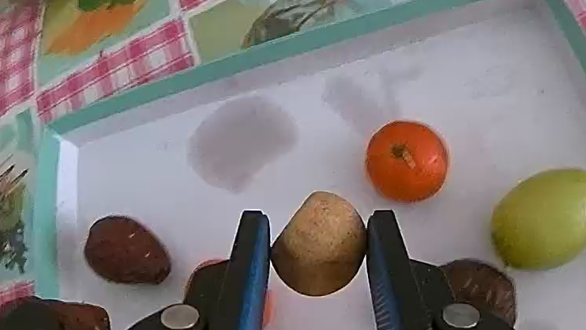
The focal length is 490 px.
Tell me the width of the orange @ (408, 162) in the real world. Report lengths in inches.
1.4
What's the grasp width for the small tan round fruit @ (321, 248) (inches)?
0.8
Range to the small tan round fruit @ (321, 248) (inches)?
4.5
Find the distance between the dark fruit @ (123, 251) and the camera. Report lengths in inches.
8.4
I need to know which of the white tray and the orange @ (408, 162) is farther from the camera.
white tray
